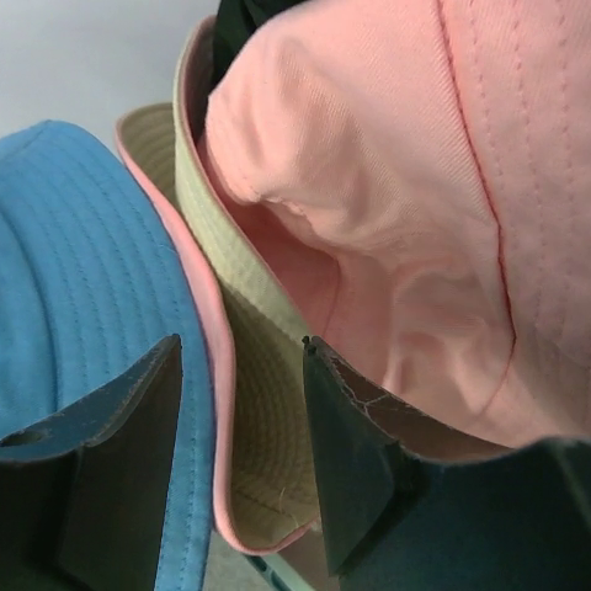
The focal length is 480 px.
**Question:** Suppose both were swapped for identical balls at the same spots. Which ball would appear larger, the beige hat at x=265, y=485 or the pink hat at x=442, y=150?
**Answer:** the pink hat

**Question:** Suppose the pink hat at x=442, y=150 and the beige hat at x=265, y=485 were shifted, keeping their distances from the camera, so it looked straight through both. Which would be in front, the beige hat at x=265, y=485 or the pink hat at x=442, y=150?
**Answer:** the pink hat

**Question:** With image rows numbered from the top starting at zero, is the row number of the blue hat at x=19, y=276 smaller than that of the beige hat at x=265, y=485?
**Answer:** yes

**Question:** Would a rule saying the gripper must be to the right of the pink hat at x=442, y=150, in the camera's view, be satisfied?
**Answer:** no

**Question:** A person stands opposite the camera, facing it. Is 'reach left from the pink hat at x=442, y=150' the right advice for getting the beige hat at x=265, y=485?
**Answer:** no

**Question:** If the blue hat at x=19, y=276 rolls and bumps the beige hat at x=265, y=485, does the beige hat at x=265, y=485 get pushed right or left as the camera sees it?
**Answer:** right

